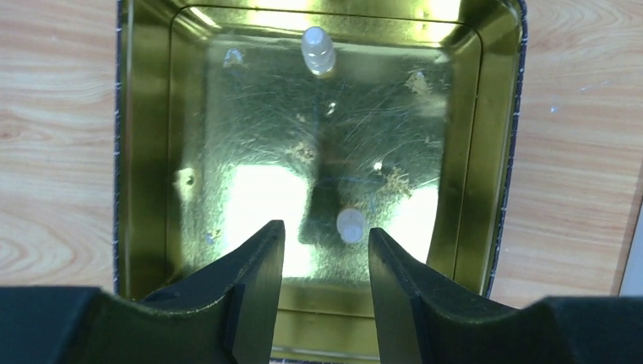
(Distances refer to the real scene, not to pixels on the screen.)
Find the distance between point [582, 209] and point [384, 25]. Roughly is fine. -> Approximately 152 millimetres.
Distance between point [488, 144] and point [447, 116] please
Roughly is fine. -> Somewhere around 31 millimetres.
I want to know how far point [68, 128] is from point [346, 12]. Roughly is fine. -> Looks like 173 millimetres.
Are the camera and point [384, 25] more than 150 millimetres apart? -> yes
What's the depth of point [346, 12] in this frame? Roughly is fine. -> Maybe 191 millimetres.
Find the depth of point [447, 116]. Roughly is fine. -> It's 199 millimetres away.
